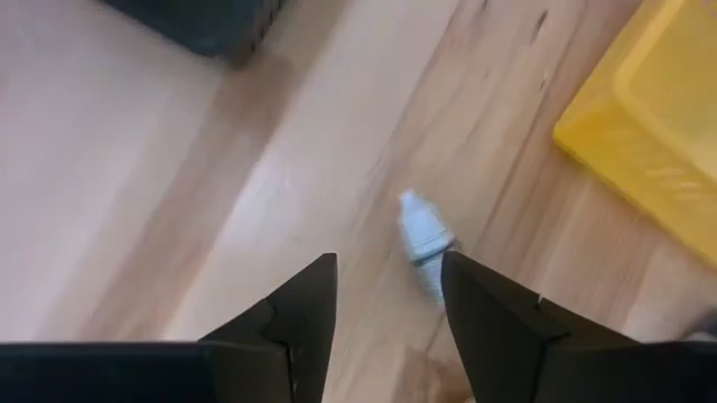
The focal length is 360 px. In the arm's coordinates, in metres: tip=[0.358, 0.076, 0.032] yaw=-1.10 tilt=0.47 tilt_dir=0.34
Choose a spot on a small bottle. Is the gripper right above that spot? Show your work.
Small bottle: pixel (429, 240)
Spot straight below the gripper: (379, 262)
Gap right in the image ≈ 0.020 m
Gap up in the image ≈ 0.010 m
Image right, in the arm's axes = (cos(yaw), sin(yaw)) = (cos(-1.10), sin(-1.10)) = (0.454, -0.891)
Image up, in the arm's axes = (-sin(yaw), cos(yaw)) = (0.891, 0.454)
Move = gap right × image right + gap up × image up = 0.020 × (0.454, -0.891) + 0.010 × (0.891, 0.454) = (0.018, -0.013) m
Goal = tip + move = (0.358, 0.076) + (0.018, -0.013) = (0.376, 0.063) m
Length of the move = √(0.018² + (-0.013)²) = 0.022 m
Lined up (within 0.02 m)? 0.022 ≥ 0.02, so no
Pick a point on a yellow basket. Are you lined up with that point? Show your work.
Yellow basket: pixel (635, 128)
Spot straight below the gripper: (379, 262)
Gap right in the image ≈ 0.076 m
Gap up in the image ≈ 0.043 m
Image right, in the arm's axes = (cos(yaw), sin(yaw)) = (cos(-1.10), sin(-1.10)) = (0.454, -0.891)
Image up, in the arm's axes = (-sin(yaw), cos(yaw)) = (0.891, 0.454)
Move = gap right × image right + gap up × image up = 0.076 × (0.454, -0.891) + 0.043 × (0.891, 0.454) = (0.073, -0.048) m
Goal = tip + move = (0.358, 0.076) + (0.073, -0.048) = (0.431, 0.028) m
Length of the move = √(0.073² + (-0.048)²) = 0.087 m
Lined up (within 0.02 m)? 0.087 ≥ 0.02, so no
